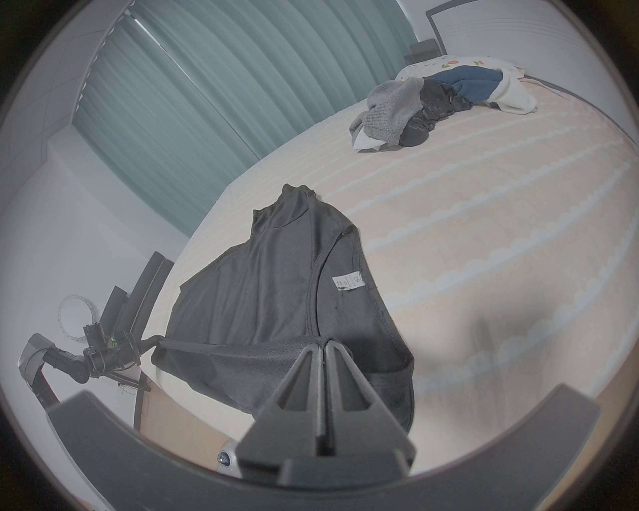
Input: Camera distance of the spot at x=339, y=217? Tell me briefly.
Output: Estimated at 25.5 centimeters.
Input: How far back from the lens is the spot at x=271, y=158? Tell me briefly.
Output: Close to 97.6 centimeters.
Input: Compute the depth of the spot at x=206, y=300 in camera coordinates. Tell me briefly.
Output: Somewhere near 33.6 centimeters.
Input: I want to know how far the spot at x=244, y=161 is from the camera. Tell me briefly.
Output: Close to 143.8 centimeters.
Input: Could you work out the distance between the spot at x=271, y=158 and the spot at x=352, y=244? Answer in a sentence.
Output: I get 102.5 centimeters.
